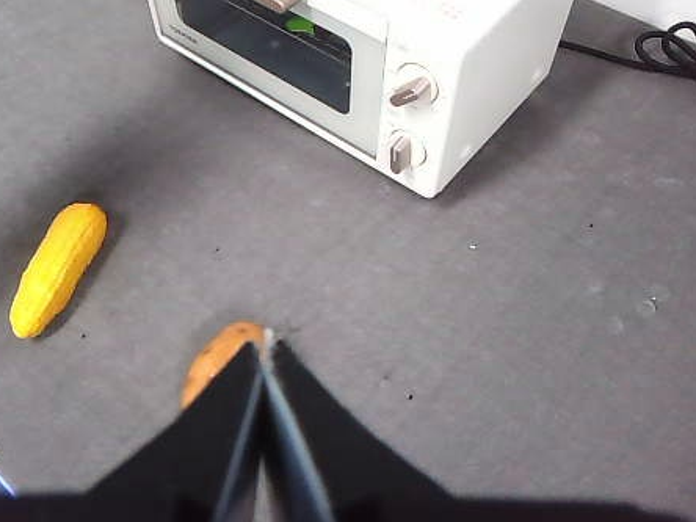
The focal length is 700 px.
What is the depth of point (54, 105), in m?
0.766
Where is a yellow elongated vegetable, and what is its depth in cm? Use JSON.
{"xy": [74, 235], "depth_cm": 62.0}
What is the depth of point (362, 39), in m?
0.560
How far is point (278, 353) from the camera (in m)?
0.126
